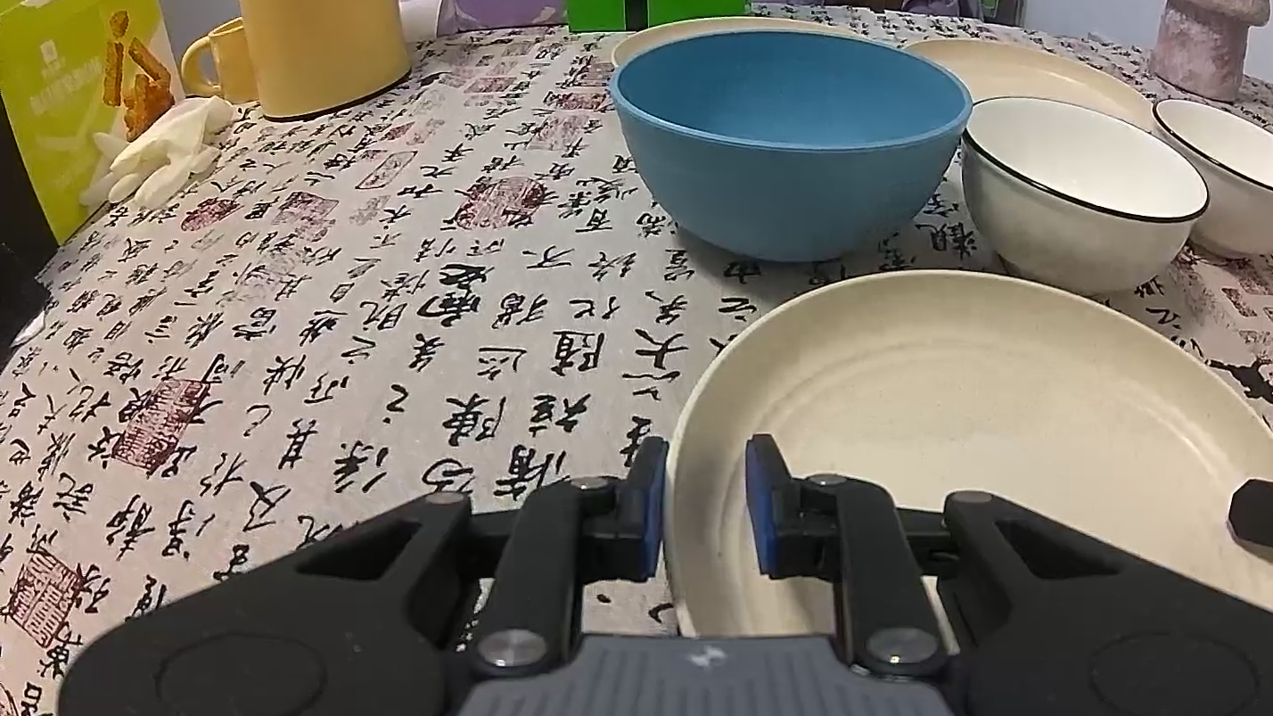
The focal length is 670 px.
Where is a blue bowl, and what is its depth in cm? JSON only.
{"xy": [750, 176], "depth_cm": 21.5}
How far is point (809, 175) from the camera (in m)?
0.210
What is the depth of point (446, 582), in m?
0.075
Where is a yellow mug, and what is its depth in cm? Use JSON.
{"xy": [225, 44], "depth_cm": 47.2}
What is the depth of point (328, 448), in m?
0.192
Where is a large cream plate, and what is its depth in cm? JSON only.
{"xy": [928, 386], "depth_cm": 20.3}
